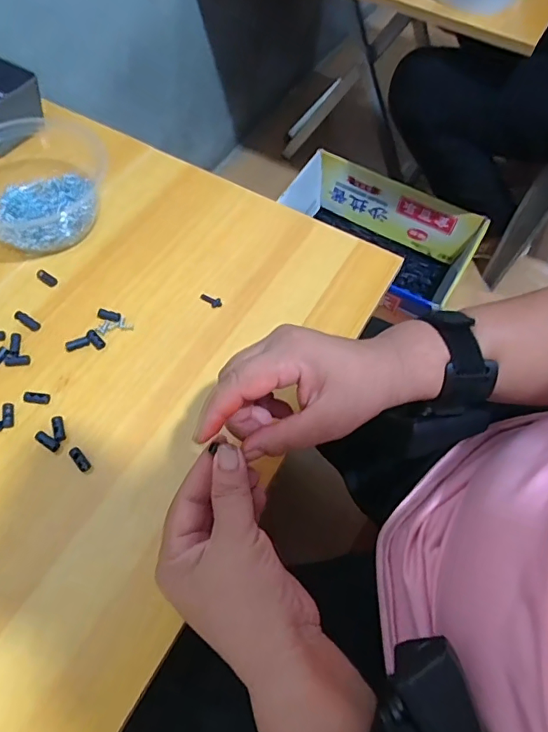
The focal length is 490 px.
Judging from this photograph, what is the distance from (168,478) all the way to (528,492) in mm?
236

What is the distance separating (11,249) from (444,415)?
398mm

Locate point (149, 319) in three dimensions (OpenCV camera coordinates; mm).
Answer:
(-108, -40, 421)

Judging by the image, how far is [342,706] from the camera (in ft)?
0.766

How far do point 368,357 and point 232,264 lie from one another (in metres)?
0.201

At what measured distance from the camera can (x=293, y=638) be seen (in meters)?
0.243

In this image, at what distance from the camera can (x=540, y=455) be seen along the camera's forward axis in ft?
0.962

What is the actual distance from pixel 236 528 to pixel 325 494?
9.91 inches

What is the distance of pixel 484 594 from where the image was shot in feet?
0.902

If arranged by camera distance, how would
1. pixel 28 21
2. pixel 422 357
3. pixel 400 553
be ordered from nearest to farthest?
pixel 422 357 < pixel 400 553 < pixel 28 21

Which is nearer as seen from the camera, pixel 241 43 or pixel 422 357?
pixel 422 357

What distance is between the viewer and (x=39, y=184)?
1.563ft

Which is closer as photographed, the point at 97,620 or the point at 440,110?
the point at 97,620

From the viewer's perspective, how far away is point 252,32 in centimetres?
133.7

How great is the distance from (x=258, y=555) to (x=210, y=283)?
25.9 centimetres

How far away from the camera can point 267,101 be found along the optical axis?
1.569m

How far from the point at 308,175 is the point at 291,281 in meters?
0.707

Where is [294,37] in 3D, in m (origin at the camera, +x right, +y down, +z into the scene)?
(0.055, -0.896, 1.331)

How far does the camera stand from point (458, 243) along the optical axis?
3.319 ft

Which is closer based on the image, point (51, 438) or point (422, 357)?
point (422, 357)

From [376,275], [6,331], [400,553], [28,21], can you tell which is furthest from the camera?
[28,21]

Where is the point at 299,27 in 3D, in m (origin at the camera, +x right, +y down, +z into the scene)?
(0.067, -0.897, 1.290)

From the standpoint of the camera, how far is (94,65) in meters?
0.798
